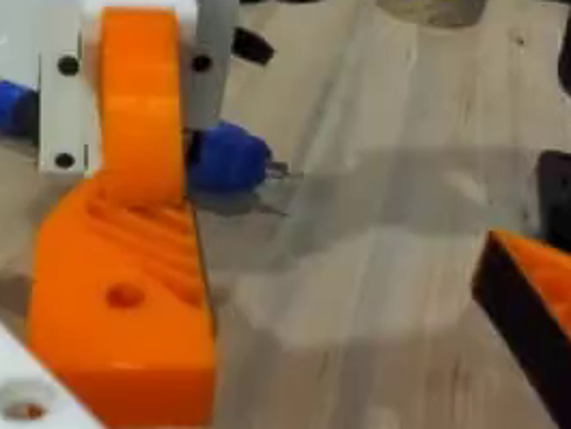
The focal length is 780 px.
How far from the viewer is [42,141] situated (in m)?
0.28

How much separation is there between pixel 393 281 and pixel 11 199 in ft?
0.77

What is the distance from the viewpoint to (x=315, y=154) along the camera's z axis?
0.58 meters

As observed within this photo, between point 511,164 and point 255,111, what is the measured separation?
18.9 centimetres

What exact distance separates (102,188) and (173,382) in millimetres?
60

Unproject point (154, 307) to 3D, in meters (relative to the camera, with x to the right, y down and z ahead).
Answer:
(-0.027, 0.019, 0.162)

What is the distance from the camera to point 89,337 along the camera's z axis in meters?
0.15

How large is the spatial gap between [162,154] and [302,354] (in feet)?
0.79

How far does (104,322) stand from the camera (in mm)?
156

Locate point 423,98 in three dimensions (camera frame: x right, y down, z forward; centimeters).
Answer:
(11.0, -9.7, 68.5)

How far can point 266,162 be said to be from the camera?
0.50 metres

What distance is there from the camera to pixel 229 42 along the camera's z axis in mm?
269

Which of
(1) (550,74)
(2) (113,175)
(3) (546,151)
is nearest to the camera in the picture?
(2) (113,175)

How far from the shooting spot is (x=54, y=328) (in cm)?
15.3

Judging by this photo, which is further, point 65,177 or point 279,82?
point 279,82

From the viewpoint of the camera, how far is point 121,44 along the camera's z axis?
0.20 meters

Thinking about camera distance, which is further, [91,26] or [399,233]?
[399,233]

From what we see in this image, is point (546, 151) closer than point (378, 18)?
Yes

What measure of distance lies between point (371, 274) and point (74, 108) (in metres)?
0.25

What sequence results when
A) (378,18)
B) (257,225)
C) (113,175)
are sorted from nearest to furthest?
(113,175) < (257,225) < (378,18)

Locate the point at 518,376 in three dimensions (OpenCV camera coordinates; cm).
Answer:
(11.2, 8.0, 42.6)

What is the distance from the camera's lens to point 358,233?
1.658 feet

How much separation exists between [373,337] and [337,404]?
5.4cm
